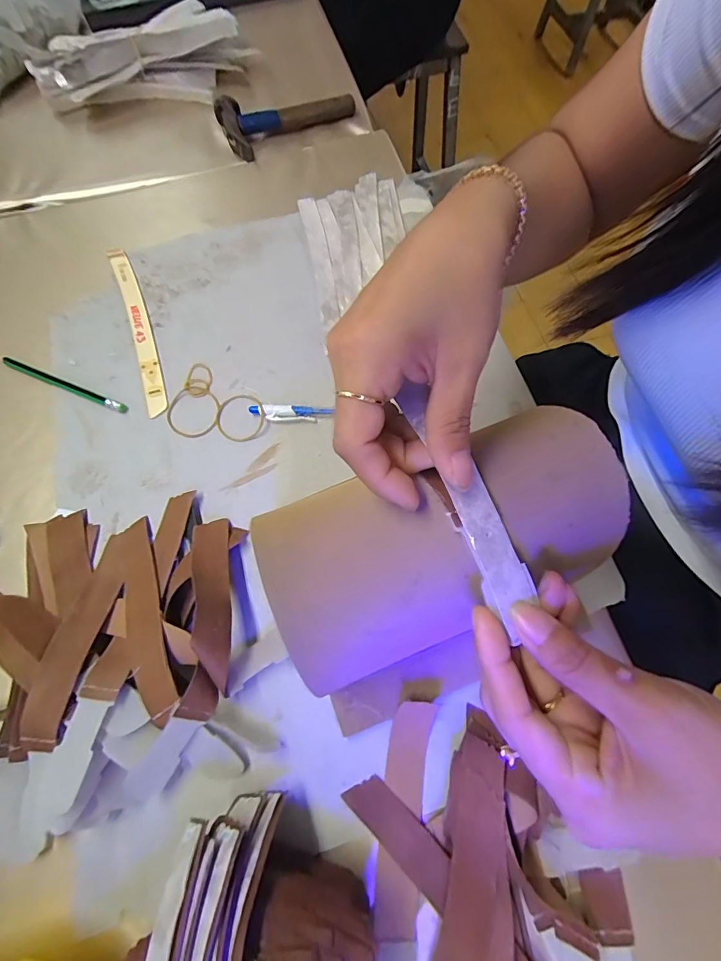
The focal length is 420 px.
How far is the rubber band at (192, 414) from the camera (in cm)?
36.1
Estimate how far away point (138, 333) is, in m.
0.395
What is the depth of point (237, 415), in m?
0.353
